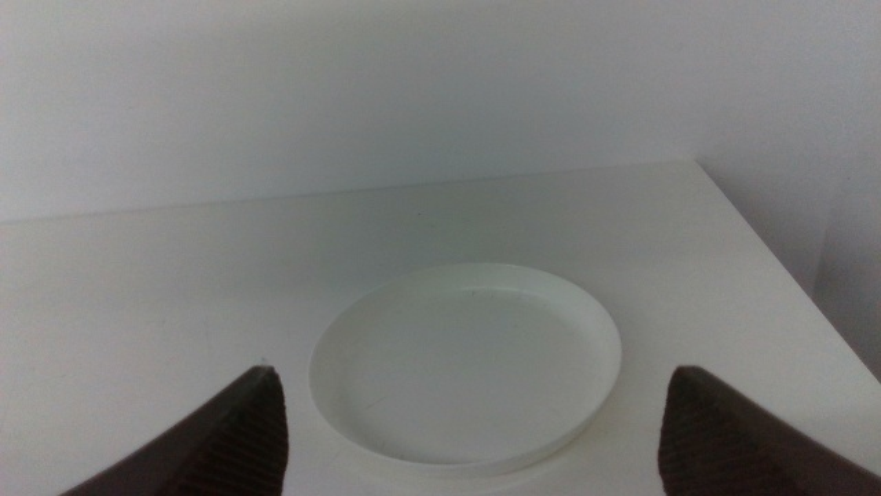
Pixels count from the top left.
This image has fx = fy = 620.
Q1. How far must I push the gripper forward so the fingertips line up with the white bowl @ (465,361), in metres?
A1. 0.233 metres

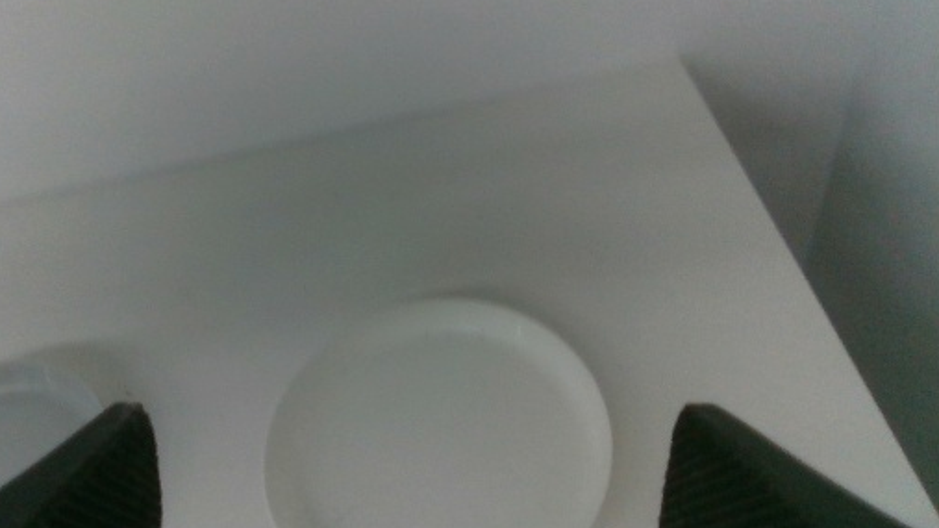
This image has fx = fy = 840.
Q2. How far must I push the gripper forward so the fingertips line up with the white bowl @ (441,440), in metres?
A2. 0.292 metres

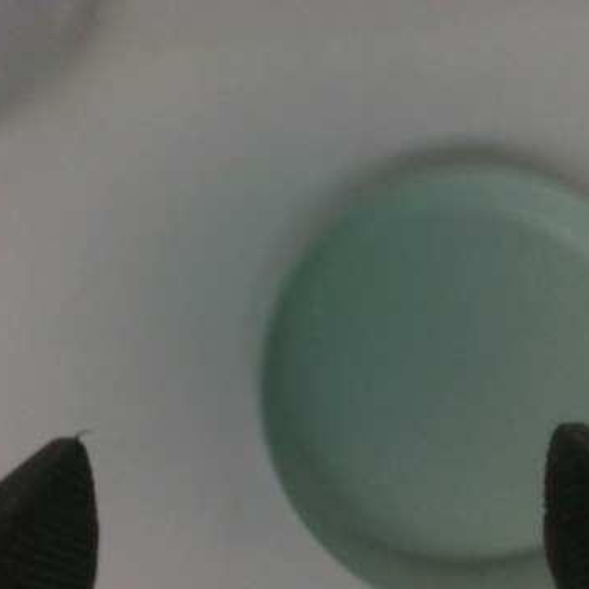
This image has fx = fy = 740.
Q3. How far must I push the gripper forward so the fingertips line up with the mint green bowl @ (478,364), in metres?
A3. 0.185 metres

